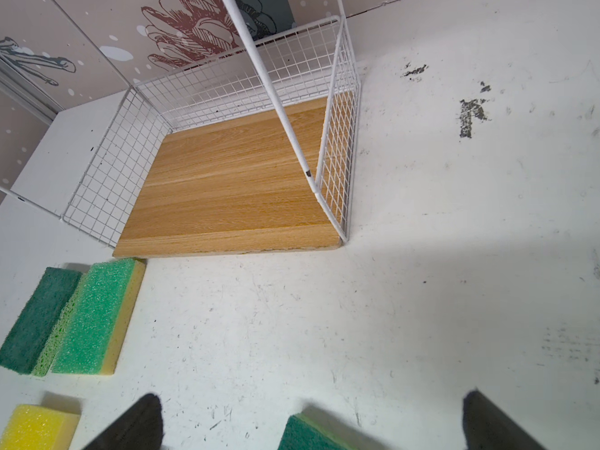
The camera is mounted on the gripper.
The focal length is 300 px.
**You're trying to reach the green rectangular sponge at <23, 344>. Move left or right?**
left

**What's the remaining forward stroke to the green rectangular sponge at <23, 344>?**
roughly 20.2 centimeters

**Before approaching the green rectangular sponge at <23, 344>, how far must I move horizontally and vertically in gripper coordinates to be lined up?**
left by 33.2 centimeters, down by 17.8 centimeters

